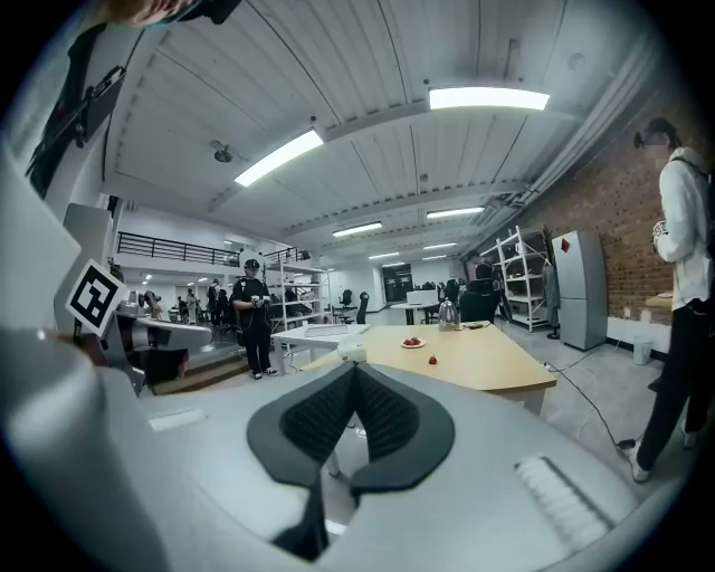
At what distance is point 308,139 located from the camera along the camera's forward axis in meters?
1.231

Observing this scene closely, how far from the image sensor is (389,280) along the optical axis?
603.4 cm

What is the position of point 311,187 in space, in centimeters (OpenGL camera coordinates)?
(-76.4, 154.6, -253.6)

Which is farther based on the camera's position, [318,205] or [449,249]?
[449,249]

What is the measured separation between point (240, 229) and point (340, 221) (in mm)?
2335

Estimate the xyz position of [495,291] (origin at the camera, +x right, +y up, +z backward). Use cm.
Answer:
(146.4, -10.9, -150.6)

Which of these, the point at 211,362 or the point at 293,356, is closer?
the point at 211,362

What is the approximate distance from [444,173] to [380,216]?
1771 mm

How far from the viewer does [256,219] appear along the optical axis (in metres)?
3.286

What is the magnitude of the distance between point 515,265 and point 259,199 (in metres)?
5.454

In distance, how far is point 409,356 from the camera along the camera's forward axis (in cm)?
76.8

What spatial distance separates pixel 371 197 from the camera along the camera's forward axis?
3029 millimetres

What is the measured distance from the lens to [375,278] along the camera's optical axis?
548.0 cm

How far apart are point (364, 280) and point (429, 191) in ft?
10.966

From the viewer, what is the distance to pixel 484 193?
2.509 m

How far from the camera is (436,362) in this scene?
646 mm

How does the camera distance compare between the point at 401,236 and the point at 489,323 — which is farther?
the point at 401,236

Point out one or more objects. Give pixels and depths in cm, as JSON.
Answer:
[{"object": "strawberry", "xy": [434, 361], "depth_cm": 64.4}]
